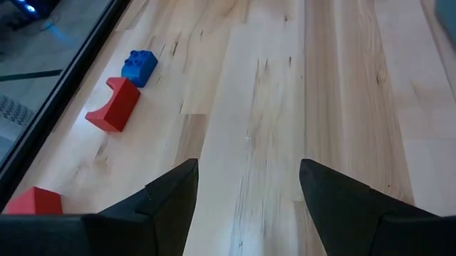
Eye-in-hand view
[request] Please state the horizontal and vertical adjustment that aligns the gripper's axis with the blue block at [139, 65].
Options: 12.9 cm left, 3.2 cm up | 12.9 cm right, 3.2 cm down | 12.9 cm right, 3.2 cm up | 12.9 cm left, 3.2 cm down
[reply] 12.9 cm left, 3.2 cm up
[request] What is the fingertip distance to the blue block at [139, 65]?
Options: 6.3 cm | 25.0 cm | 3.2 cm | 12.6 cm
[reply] 25.0 cm
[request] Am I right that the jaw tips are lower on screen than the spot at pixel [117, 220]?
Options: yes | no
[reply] no
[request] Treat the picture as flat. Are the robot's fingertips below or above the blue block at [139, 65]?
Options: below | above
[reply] below
